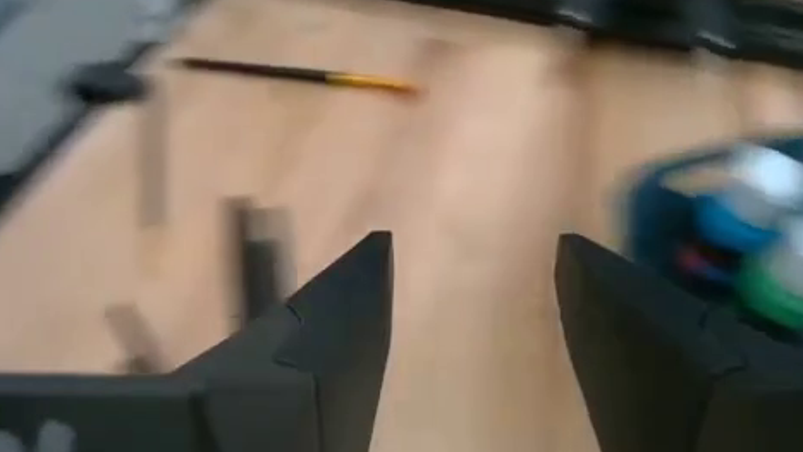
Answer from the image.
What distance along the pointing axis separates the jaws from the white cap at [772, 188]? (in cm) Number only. 11.3
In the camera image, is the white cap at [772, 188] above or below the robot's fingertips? Above
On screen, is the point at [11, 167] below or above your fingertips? Above
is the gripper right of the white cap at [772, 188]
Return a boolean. False
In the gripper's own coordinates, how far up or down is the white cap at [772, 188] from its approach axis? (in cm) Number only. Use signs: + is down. 2.1
